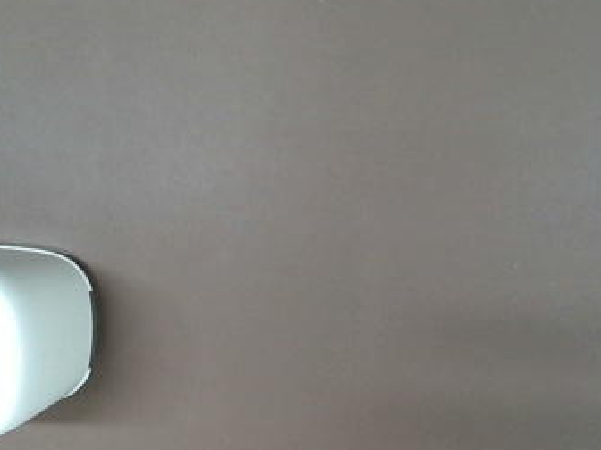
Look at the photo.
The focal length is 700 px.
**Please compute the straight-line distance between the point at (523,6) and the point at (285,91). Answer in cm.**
approx 20.9 cm

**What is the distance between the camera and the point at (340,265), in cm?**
The depth is 61.1 cm.

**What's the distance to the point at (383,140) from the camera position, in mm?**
I'd estimate 610 mm.

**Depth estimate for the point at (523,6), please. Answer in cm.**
60.7 cm.

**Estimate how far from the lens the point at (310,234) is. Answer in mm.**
612 mm or so.

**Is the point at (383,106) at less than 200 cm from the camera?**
Yes.

